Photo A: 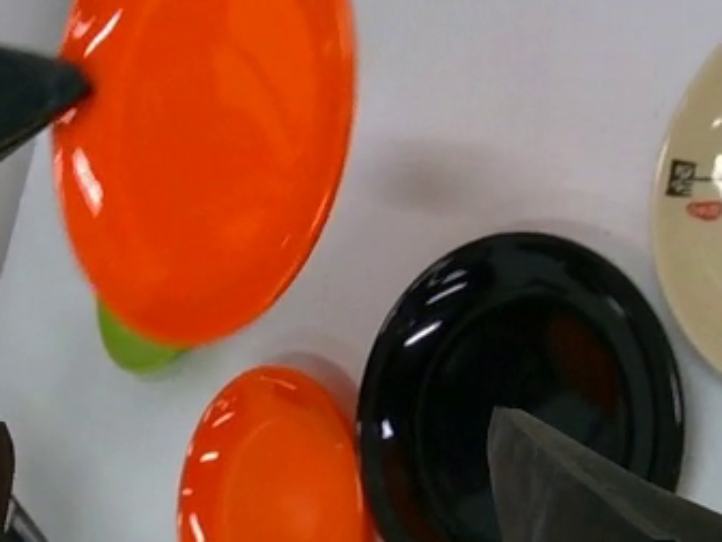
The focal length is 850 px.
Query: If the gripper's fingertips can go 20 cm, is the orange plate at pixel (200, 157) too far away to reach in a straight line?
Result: No.
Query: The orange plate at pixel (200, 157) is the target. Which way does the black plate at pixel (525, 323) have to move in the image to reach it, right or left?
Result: Left.
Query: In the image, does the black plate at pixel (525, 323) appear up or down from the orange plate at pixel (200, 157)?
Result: Down.
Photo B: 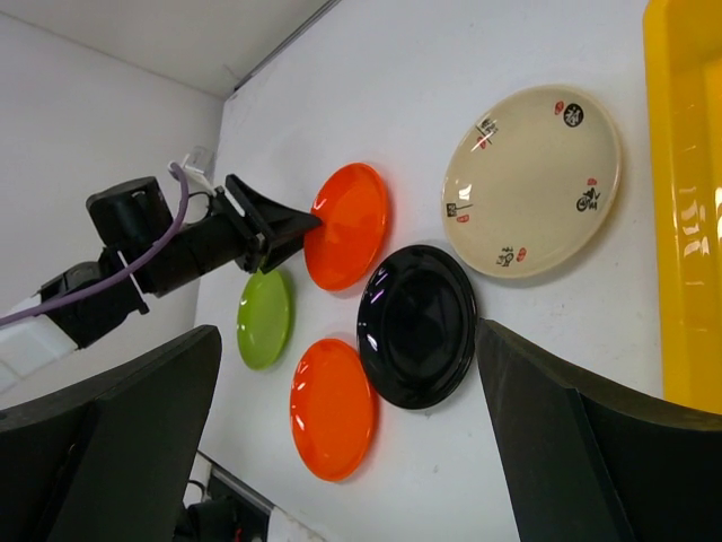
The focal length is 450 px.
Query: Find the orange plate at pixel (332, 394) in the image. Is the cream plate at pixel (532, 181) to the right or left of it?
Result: Right.
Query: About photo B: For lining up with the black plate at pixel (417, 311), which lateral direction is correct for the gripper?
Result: Right.
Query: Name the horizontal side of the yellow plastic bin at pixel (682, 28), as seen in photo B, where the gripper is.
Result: Left.
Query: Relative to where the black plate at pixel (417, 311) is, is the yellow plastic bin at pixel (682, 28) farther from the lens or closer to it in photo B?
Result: Closer.
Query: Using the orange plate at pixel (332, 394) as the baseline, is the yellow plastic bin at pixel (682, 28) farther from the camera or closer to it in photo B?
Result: Closer.
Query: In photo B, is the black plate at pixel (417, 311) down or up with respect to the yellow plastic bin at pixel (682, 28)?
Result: Down.
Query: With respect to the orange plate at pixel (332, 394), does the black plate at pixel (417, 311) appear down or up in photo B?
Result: Up.
